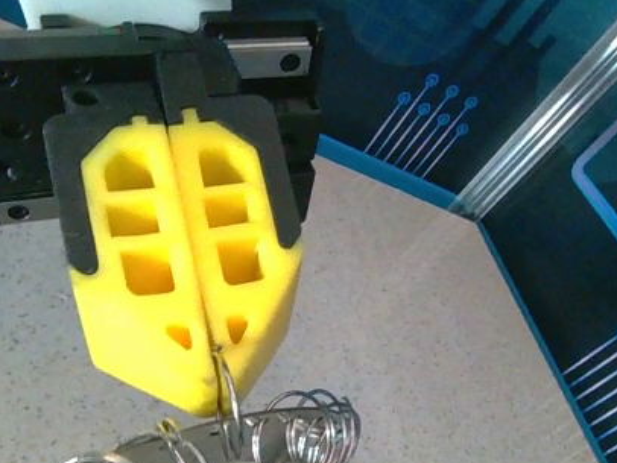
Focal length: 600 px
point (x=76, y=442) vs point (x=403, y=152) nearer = point (x=76, y=442)
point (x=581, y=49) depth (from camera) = 82.5cm
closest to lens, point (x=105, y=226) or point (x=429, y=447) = point (x=105, y=226)
